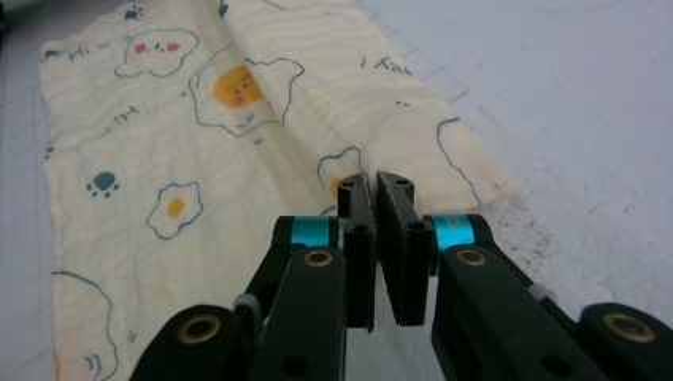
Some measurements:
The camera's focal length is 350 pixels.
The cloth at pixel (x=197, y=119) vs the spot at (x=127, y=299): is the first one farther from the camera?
Yes
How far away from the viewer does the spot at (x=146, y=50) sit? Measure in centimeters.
About 23.6 centimeters from the camera.
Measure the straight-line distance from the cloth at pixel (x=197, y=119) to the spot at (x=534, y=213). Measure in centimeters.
~16.8 centimeters
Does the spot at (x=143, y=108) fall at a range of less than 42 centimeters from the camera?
Yes
